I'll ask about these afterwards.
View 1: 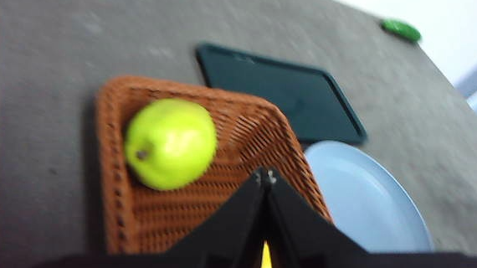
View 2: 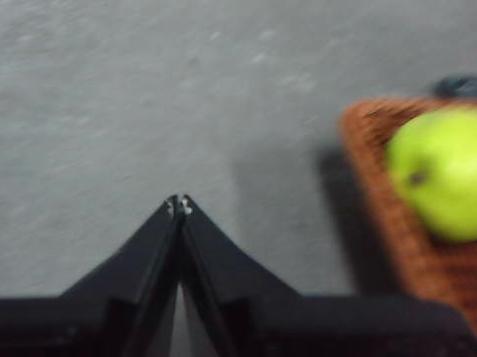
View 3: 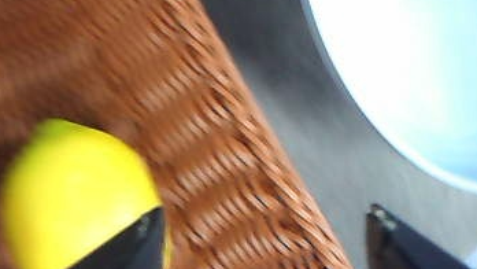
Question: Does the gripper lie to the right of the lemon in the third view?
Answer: Yes.

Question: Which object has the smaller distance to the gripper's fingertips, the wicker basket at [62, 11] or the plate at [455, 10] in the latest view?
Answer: The wicker basket.

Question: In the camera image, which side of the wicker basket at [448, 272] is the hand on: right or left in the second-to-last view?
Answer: Left.

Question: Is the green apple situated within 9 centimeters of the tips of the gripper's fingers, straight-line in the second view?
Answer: No.

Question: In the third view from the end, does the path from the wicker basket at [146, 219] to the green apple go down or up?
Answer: Up.

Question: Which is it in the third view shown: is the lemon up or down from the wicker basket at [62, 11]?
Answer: Down.

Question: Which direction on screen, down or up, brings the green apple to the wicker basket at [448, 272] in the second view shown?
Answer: Down.

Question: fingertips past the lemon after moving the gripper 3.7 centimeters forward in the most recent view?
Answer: No.

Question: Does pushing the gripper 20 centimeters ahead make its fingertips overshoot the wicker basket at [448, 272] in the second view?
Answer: Yes.

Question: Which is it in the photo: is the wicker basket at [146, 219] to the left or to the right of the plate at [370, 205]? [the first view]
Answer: Left.

